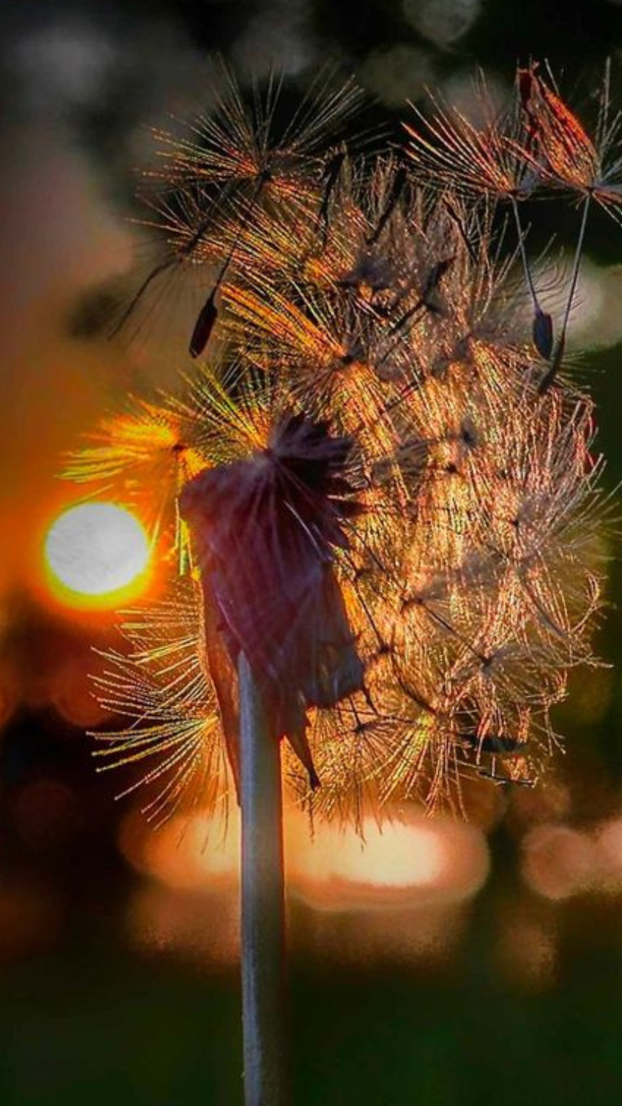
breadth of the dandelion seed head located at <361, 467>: 29 mm
